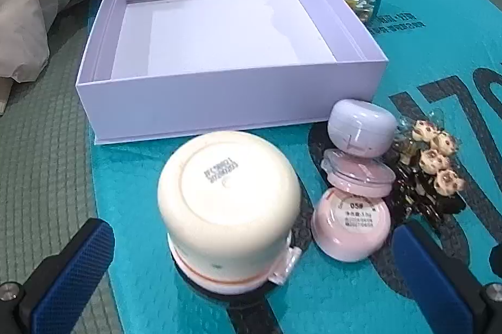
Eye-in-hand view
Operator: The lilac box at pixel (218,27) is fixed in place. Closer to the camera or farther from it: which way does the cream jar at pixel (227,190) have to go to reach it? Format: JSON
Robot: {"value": "farther"}
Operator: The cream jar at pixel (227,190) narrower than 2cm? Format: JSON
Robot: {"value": false}
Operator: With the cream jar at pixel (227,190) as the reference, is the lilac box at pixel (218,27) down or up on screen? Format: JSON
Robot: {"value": "up"}
